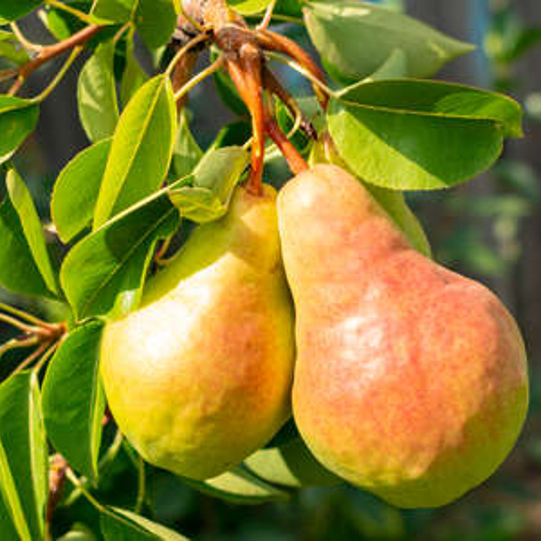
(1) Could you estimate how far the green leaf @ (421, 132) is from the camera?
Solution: 14.9 inches.
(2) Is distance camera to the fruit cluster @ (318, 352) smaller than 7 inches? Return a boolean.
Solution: False
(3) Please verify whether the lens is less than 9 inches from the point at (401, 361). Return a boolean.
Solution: False
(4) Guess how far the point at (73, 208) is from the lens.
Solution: 15.1 inches.
